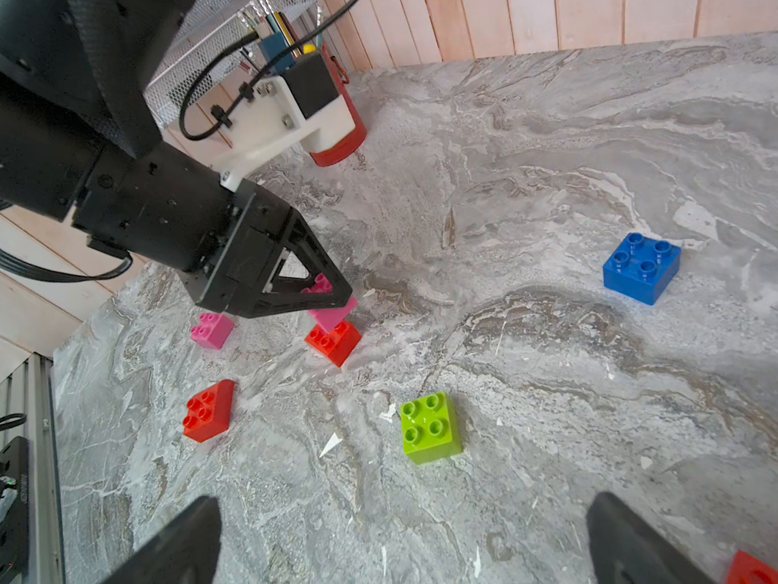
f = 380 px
**Towing the blue brick at <643, 264> and the pink brick at <210, 333> away from the lens together, is the pink brick at <210, 333> the trailing one?
Options: no | yes**
no

**With pixel x growing to the right, is the x of the blue brick at <643, 264> minus the x of the red lego brick at <206, 421> positive or negative?
Options: positive | negative**
positive

**If you cut the photo vertically between the red lego brick at <206, 421> and the blue brick at <643, 264>, would the blue brick at <643, 264> be on the left-hand piece?
Options: yes | no**
no

**Which side of the pink brick at <210, 333> do I put my fingers on to slide it closer to the gripper, right or left, in the camera view?
Options: left | right**
left

**Judging sizes from this photo as if everything were the same distance away, would you overestimate or underestimate the size of the blue brick at <643, 264> relative to the pink brick at <210, 333>?
Options: overestimate | underestimate**
overestimate

